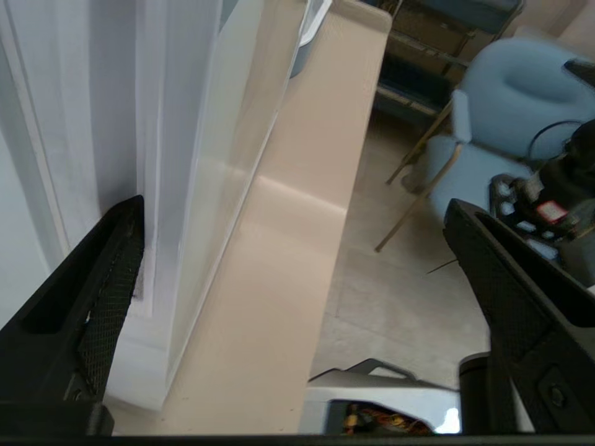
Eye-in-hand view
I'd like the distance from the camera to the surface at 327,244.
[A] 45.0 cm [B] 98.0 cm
[A]
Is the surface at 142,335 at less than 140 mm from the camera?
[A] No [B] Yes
[A]
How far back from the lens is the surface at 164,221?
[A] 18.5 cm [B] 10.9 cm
[B]
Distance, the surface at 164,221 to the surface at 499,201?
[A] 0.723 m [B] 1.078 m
[A]
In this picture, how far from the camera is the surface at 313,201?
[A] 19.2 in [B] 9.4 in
[A]
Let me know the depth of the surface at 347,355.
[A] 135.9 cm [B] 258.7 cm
[A]
